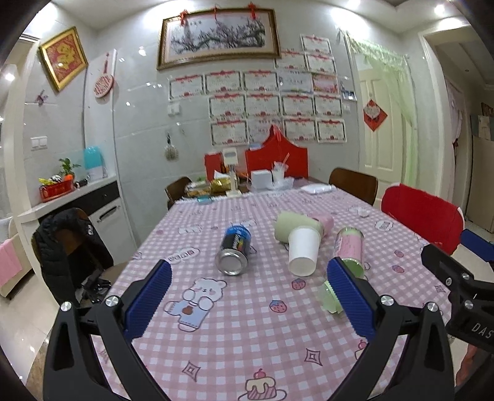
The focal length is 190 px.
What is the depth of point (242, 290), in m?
0.324
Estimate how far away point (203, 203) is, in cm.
84.9
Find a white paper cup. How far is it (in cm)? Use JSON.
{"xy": [304, 238], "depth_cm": 36.6}
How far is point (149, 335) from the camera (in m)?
0.216
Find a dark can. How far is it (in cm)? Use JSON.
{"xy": [232, 262], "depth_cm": 34.8}
